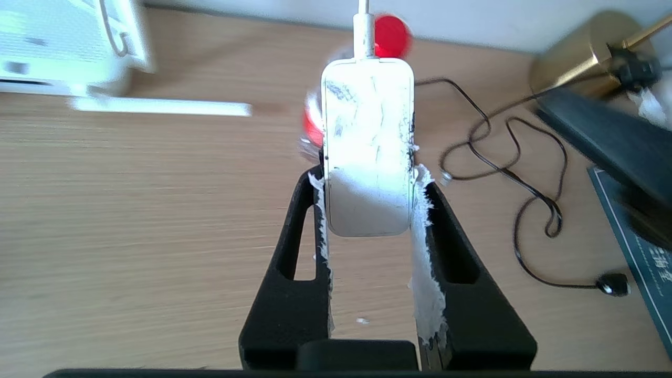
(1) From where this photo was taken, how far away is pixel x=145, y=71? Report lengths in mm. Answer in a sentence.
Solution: Seen from the camera, pixel x=145, y=71 lies at a depth of 436 millimeters.
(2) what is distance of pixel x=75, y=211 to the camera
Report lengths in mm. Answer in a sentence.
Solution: Seen from the camera, pixel x=75, y=211 lies at a depth of 370 millimeters.
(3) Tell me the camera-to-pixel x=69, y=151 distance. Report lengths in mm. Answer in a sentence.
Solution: Measured from the camera, pixel x=69, y=151 is 385 millimeters away.
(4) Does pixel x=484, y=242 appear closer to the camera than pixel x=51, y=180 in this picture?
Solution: no
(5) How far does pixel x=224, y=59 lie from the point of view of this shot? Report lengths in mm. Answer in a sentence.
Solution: From the lens, pixel x=224, y=59 is about 469 millimeters away.
